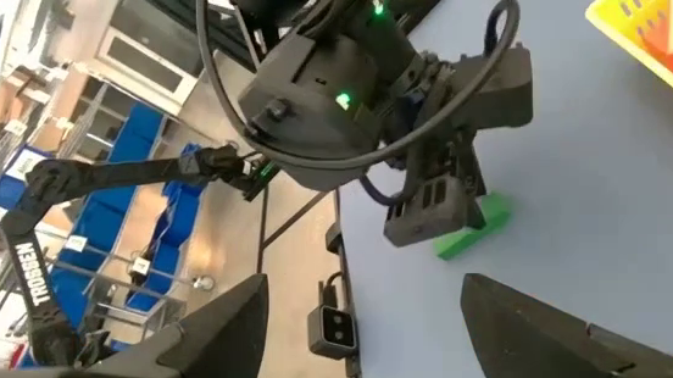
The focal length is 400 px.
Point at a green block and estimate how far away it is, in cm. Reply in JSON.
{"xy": [494, 209], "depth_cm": 33.8}
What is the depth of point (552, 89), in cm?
35.3
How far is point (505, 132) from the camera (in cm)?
37.8
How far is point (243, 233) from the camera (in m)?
3.081
